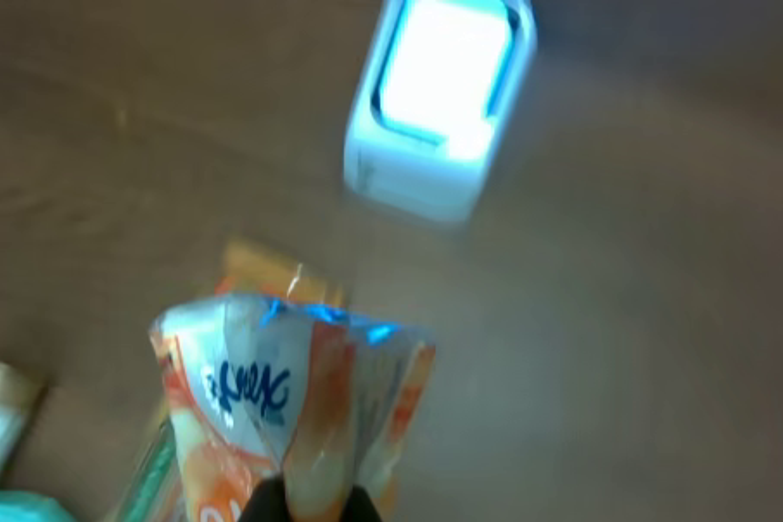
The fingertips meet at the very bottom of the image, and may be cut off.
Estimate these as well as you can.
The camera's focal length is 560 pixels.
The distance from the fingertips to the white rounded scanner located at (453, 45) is 308 millimetres.
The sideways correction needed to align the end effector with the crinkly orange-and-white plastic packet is 4 millimetres to the left.
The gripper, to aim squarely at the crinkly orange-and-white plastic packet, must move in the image up.
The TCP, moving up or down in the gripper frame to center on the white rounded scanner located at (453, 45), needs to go 76 millimetres up.
